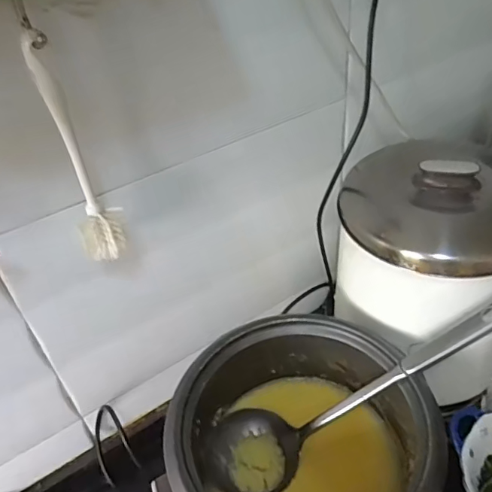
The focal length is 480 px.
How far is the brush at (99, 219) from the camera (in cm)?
40.0
